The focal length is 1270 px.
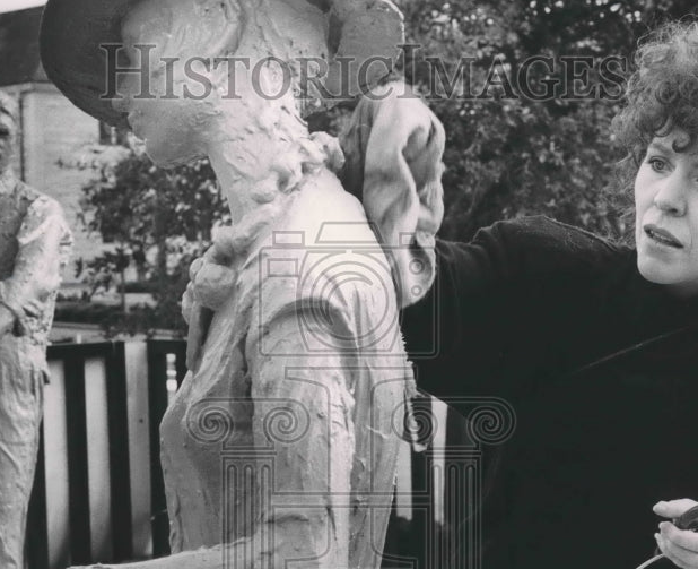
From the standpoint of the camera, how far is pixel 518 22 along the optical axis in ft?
12.1

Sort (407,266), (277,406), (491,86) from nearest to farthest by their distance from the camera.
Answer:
(277,406)
(407,266)
(491,86)

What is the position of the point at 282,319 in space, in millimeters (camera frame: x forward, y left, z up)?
(2302, 120, -64)

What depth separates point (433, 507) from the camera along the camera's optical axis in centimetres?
330

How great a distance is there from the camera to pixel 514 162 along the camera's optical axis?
11.8ft

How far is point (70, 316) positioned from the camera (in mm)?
3853

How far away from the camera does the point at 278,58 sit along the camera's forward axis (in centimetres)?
254

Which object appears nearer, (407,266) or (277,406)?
(277,406)

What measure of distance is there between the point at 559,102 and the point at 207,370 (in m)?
1.58

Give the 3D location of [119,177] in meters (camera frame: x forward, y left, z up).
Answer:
(3.79, 0.68, 0.32)

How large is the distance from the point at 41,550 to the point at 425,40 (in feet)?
6.36

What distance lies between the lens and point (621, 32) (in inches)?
141

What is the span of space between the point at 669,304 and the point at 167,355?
1.46 m

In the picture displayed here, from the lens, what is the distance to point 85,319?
3833mm

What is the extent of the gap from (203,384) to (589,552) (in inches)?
48.5

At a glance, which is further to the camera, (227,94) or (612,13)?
(612,13)

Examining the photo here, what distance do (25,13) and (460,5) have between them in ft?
4.15

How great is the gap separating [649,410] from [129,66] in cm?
150

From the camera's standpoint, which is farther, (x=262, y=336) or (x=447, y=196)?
(x=447, y=196)

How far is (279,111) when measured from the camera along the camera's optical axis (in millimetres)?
2531

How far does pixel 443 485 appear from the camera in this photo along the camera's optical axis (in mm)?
3292

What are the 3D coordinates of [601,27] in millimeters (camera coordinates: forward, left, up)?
(3605, -712, 723)

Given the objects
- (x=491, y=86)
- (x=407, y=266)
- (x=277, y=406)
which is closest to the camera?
(x=277, y=406)
